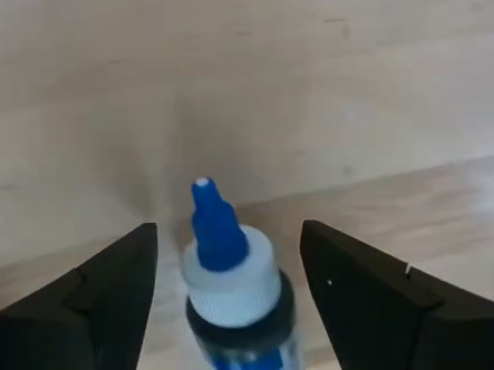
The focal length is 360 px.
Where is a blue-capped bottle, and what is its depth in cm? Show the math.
Pixel: (241, 299)
Edge pixels: (186, 281), (279, 270)
Size in the image = √((279 - 186)² + (281 - 270)²) = 94 px
Actual size ≈ 2.4 cm
Depth = focal length × actual size / size in the image = 360 × 2.4 / 94 = 9.2 cm
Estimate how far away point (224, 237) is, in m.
0.089
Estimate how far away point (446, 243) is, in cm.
13.7
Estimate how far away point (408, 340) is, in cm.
6.1
